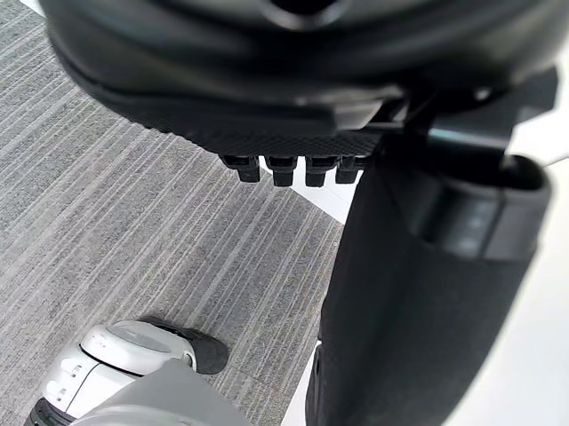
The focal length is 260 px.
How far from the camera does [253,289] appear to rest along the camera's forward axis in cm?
60.9

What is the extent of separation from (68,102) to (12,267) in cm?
35.6

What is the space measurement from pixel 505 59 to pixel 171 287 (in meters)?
0.608

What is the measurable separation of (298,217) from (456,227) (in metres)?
0.654

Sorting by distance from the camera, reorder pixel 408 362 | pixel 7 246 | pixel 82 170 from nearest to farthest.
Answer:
pixel 408 362
pixel 7 246
pixel 82 170

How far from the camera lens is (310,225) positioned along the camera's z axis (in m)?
0.703

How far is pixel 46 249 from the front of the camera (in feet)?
1.612

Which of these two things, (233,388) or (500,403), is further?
(233,388)

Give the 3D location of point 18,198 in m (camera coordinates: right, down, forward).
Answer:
(-0.526, -0.051, 0.494)

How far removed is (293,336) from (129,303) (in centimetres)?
35.0

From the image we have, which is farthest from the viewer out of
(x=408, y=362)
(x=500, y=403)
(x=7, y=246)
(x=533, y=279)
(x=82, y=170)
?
(x=82, y=170)

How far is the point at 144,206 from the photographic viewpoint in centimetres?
57.0

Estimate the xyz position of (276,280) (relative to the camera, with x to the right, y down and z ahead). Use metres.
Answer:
(-0.047, 0.130, 0.633)

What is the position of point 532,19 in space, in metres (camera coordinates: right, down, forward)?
(0.036, -0.031, 0.039)

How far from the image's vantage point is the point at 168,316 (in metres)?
0.537

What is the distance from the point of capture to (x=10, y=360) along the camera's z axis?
0.436 meters

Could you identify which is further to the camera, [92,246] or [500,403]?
[92,246]

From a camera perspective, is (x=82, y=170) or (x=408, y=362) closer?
(x=408, y=362)

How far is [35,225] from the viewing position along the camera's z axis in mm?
493

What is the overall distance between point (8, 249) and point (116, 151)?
0.266 meters

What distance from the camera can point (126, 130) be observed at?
595 millimetres

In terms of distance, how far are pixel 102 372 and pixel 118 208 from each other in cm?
38.6

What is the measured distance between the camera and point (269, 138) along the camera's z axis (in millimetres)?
68
